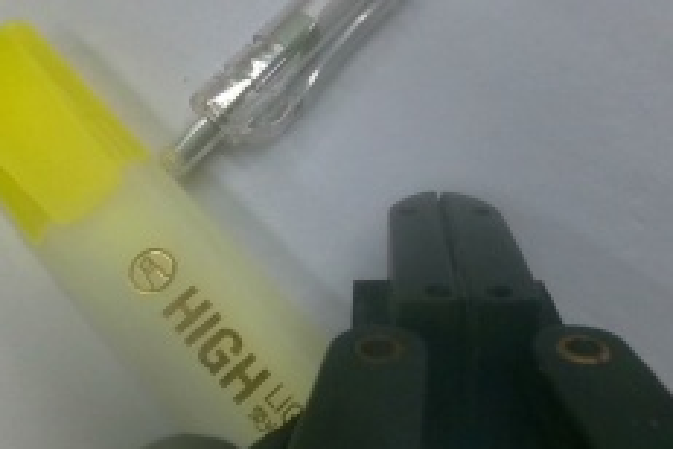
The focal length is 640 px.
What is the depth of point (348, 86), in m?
0.124
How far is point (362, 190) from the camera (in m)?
0.117
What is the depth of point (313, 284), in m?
0.112
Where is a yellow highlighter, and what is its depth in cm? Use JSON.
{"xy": [185, 307], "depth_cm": 9.5}
